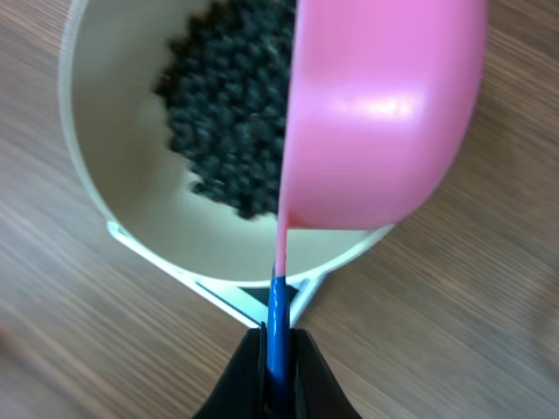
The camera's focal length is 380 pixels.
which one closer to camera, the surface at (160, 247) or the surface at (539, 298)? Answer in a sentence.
I'd say the surface at (160, 247).

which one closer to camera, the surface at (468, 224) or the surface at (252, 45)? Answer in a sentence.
I'd say the surface at (252, 45).

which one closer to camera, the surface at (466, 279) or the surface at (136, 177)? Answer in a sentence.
I'd say the surface at (136, 177).

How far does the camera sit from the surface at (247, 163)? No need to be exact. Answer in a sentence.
That's 210 mm.

